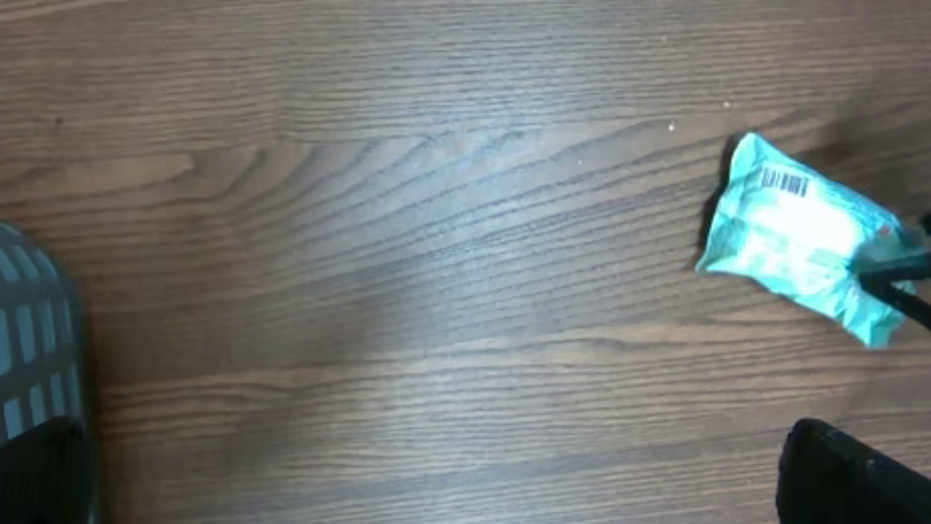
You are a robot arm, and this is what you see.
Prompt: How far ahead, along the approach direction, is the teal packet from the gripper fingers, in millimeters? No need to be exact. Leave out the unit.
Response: 264

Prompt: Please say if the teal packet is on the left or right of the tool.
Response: right

